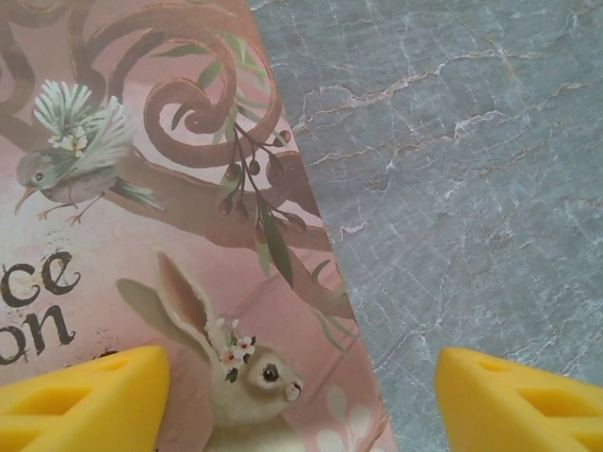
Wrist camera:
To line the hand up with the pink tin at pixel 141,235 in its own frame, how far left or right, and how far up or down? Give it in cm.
It's 4.2 centimeters left and 2.8 centimeters up.

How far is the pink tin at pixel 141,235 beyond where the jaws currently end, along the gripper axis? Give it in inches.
Roughly 0.6 inches ahead of the tips.

